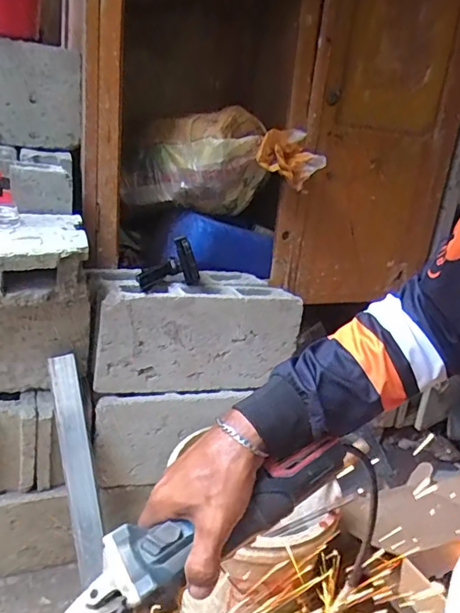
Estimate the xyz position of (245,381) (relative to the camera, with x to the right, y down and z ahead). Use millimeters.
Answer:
(31, 152, 1002)

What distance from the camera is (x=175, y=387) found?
3.131 ft

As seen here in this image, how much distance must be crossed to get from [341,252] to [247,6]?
0.700 m

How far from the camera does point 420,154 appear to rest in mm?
1268

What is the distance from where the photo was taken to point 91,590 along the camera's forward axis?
0.364 metres

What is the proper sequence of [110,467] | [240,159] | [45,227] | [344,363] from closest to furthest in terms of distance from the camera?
[344,363]
[45,227]
[110,467]
[240,159]

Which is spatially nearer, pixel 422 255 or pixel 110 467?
pixel 110 467

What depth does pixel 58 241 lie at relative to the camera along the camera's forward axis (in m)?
0.792

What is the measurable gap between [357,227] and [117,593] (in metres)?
1.080

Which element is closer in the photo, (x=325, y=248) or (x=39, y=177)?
(x=39, y=177)

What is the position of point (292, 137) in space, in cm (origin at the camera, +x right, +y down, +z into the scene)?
(14.0, -37.8, 109.6)

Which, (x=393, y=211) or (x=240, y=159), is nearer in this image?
(x=240, y=159)

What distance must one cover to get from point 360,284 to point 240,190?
43.7cm

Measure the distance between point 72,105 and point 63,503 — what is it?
0.798 meters

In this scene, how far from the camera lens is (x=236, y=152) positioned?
104.8 cm

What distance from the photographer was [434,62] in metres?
1.182

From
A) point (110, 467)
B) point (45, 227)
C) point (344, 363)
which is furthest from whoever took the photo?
point (110, 467)

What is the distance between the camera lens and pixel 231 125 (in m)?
1.083

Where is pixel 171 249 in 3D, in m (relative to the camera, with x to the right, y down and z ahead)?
(-0.133, -0.131, 1.121)

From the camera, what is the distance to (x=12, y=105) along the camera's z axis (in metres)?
0.964

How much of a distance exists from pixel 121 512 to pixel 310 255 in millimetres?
732

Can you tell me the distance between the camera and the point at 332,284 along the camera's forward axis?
50.46 inches

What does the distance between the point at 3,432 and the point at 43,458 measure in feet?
0.291
